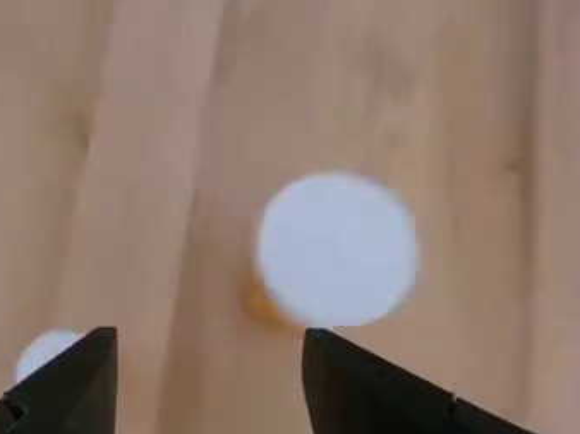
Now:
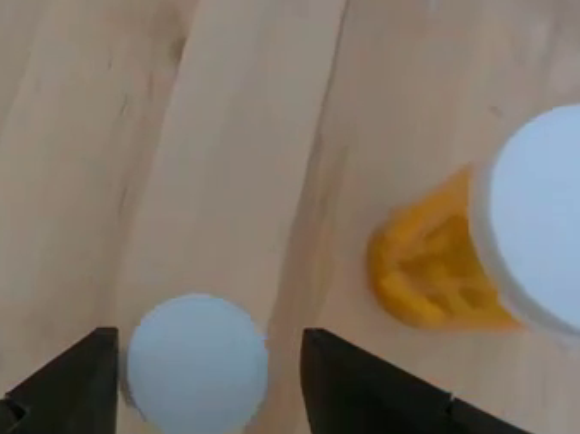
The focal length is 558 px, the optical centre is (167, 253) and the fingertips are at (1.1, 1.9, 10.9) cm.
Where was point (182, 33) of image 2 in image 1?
[88, 130]
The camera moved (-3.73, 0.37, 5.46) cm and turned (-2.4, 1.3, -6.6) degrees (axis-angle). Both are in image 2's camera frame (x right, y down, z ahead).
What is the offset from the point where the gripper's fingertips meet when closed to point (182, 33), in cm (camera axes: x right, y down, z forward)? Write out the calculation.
In image 1: (88, 130)
Lens distortion: small
With the camera's turn undone = (88, 130) rotated by (2.4, -1.3, 6.6) degrees = (90, 96)
Disparity in x = 90 - 182 = -92 px
Pixels from centre = 90 - 167 = -77 px
Depth = (focal length * move right - pixels from centre * move ahead) / disparity = (558 * (-3.73) - (-77) * 5.46) / (-92) = (-2081.34 - (-420.42)) / (-92) = -1660.92 / (-92) = 18.1 cm
Right of the camera = (x - centre x) * depth / focal length = (182 - 167) * 18.1 / 558 = 0.5 cm
Down from the camera = (y - centre y) * depth / focal length = (33 - 253) * 18.1 / 558 = -7.1 cm
Offset = (right, down, depth) - fingertips = (0.5, -7.1, 18.1) - (1.1, 1.9, 10.9) = (-0.6, -9.0, 7.2) cm
Is that point where the fingertips would close? no
